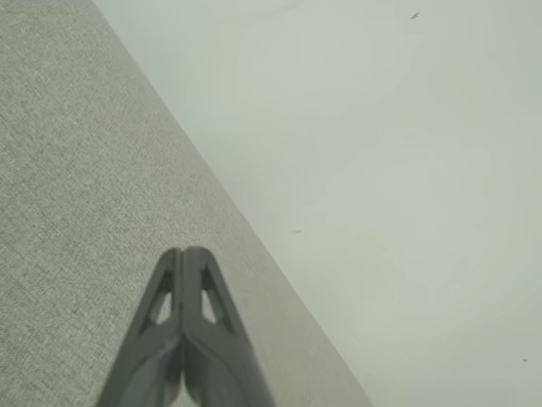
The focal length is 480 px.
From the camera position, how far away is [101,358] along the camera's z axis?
0.682 ft

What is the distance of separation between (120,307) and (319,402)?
10.21 inches

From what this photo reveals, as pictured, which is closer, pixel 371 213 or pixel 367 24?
pixel 367 24

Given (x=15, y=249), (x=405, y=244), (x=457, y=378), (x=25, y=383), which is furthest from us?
(x=457, y=378)

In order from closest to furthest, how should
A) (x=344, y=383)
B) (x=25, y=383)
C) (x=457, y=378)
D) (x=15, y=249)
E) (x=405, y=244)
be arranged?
(x=25, y=383) → (x=15, y=249) → (x=344, y=383) → (x=405, y=244) → (x=457, y=378)

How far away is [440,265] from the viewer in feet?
2.443

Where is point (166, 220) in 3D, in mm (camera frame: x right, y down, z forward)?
(-77, 12, 341)

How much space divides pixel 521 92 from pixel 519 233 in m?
0.202

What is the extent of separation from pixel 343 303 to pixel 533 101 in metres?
0.363

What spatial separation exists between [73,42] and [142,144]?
9.7 cm

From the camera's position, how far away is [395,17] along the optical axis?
59.6 centimetres

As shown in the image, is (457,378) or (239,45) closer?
(239,45)

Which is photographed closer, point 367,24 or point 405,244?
point 367,24

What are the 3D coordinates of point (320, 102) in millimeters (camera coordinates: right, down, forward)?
(59, -125, 629)

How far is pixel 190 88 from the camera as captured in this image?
1.989 ft

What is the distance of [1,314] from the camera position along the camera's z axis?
171 mm

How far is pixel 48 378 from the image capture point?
177mm

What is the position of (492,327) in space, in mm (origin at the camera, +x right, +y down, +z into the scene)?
(345, 197, 798)

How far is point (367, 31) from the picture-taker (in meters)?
0.600

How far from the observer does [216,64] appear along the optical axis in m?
0.598

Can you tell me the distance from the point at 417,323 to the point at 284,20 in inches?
19.81

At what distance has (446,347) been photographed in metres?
0.812

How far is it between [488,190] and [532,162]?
0.199 feet
